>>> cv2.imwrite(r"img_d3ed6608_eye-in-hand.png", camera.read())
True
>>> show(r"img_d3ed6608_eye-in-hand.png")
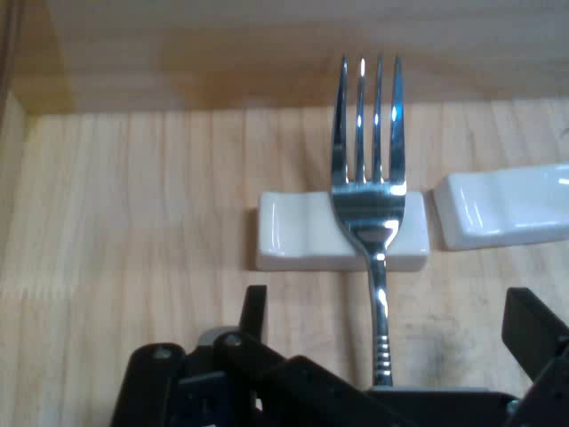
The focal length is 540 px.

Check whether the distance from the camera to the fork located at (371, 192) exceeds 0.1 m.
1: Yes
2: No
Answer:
1
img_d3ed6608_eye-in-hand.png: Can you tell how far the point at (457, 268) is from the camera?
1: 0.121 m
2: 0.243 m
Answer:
2
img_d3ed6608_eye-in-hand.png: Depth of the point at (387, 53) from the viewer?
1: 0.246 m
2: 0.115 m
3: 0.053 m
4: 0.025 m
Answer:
1
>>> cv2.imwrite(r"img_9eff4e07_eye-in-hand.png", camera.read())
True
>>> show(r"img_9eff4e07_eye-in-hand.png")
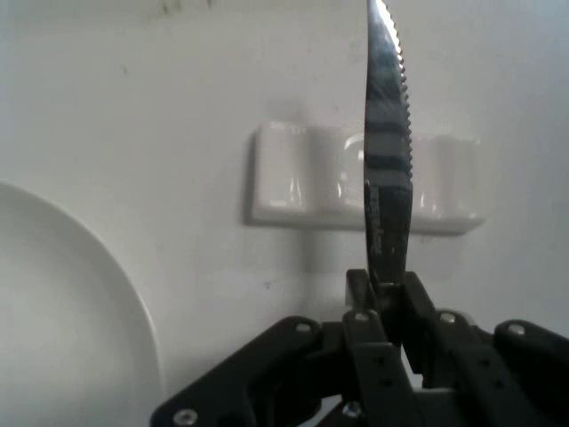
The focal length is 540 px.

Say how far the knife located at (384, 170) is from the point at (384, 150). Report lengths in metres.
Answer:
0.006 m
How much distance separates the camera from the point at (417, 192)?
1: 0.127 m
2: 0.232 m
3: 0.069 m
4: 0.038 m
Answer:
2
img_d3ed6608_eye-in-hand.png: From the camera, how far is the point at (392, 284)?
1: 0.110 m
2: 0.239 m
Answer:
2
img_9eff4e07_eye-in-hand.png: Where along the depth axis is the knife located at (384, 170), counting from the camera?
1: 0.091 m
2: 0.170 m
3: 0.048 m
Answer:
2
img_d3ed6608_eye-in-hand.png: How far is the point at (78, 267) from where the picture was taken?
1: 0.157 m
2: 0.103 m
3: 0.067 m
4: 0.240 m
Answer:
4
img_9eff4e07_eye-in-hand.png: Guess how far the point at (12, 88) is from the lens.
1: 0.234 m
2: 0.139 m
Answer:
1
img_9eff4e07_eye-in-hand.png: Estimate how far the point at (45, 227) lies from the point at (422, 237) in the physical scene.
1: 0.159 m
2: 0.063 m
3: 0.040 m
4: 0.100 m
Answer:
1
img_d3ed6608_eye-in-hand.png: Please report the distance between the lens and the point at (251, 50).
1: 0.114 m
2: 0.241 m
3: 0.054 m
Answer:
2
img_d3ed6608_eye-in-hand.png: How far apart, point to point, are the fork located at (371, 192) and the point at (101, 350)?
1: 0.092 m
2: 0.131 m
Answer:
2
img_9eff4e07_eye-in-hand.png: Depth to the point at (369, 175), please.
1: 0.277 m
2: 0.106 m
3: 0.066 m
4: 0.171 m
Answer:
4
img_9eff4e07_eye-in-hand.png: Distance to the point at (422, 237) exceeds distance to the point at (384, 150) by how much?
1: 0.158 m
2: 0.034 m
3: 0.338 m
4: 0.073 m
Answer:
4
